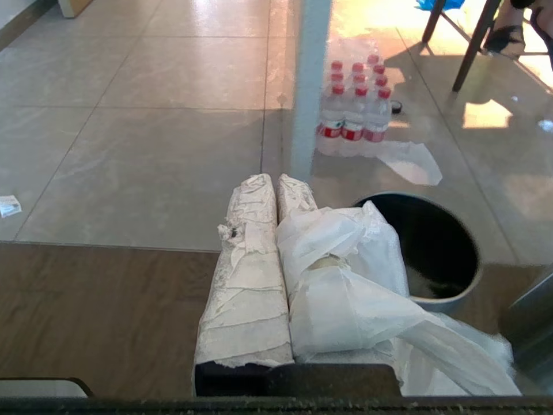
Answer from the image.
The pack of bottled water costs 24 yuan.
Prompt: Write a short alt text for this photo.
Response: A gripper with tape-wrapped fingers and a white plastic bag above an indoor floor.

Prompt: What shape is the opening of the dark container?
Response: Round

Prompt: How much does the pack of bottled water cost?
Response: 24 yuan

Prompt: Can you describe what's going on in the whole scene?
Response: Two gripper fingers wrapped in pale tape reach out over a floor that is partly grey tile and partly brown, with a white plastic bag beside them and a dark open container close by. Farther back, a group of clear bottles stands on the tiles, and sunlight falls near some dark furniture legs.

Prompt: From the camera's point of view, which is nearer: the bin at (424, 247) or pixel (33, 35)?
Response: Between the bin at (424, 247) and pixel (33, 35), the one that comes first in depth is the bin at (424, 247).

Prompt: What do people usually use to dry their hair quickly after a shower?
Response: A hair dryer

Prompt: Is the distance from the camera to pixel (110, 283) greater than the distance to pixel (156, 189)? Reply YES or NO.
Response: NO

